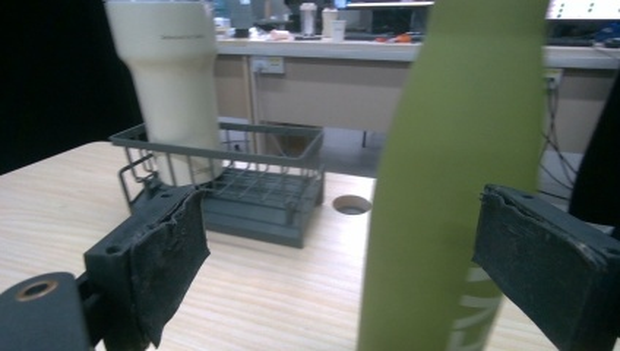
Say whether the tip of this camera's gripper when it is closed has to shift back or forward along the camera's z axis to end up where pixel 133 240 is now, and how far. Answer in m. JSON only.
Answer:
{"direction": "back", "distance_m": 0.049}

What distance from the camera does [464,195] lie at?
0.120 meters

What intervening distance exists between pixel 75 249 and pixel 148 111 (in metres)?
0.171

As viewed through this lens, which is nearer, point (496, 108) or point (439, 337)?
point (496, 108)

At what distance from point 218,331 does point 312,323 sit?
0.075m

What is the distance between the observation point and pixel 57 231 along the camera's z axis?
1.224 feet

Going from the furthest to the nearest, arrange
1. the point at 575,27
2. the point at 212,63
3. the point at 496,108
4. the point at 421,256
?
the point at 575,27
the point at 212,63
the point at 421,256
the point at 496,108

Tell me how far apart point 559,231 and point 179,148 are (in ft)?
1.079

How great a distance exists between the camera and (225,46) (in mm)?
1679

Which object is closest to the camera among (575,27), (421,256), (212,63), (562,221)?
(562,221)

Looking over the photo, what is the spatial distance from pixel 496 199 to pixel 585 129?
164.5 cm

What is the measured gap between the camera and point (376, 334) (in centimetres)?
16.7

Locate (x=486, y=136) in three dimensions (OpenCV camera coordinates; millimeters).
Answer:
(63, -14, 113)

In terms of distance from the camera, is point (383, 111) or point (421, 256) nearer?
point (421, 256)

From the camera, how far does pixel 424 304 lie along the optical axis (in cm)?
13.9

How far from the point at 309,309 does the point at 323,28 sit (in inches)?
68.78

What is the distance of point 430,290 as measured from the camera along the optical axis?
0.135 m

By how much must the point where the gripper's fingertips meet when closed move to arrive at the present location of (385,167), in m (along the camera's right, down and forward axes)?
(0.025, -0.010, 0.029)

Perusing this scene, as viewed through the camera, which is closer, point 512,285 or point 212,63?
point 512,285

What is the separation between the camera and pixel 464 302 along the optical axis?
133 millimetres

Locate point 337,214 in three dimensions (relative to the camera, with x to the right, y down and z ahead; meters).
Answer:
(0.035, 0.049, 0.402)

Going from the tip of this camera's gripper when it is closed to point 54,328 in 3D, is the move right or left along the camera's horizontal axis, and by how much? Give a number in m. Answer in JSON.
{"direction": "left", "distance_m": 0.047}

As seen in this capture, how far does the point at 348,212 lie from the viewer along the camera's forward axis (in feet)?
1.343

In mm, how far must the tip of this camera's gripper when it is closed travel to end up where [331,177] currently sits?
378

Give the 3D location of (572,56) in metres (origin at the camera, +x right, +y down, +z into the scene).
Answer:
(1.002, -0.454, 1.203)

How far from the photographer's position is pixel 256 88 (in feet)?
5.682
